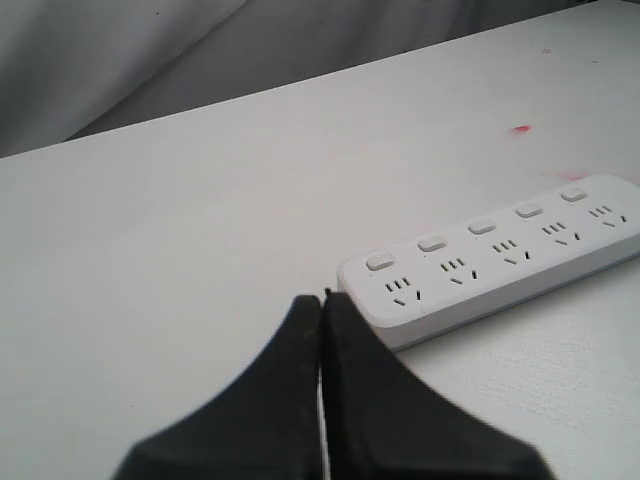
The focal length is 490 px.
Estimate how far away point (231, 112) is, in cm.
63.4
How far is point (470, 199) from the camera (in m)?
0.436
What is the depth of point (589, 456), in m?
0.252
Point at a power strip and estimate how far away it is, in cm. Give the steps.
Position in the image: (489, 254)
Endpoints: (481, 216), (512, 304)
Span in pixels = sqrt((512 - 481)^2 + (304 - 216)^2) = 93 px
True span: about 6.9 cm
Depth = focal length * true span / span in pixels = 490 * 6.9 / 93 = 36.4 cm
